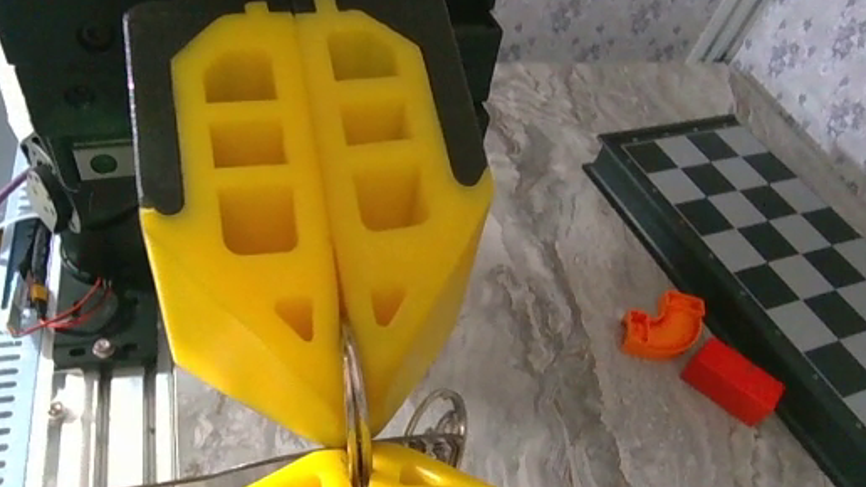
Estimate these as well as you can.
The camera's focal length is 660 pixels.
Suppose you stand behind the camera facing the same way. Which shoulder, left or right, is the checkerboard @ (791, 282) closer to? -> right
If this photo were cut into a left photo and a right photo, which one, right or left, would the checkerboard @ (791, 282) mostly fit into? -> right
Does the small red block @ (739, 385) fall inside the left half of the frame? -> no
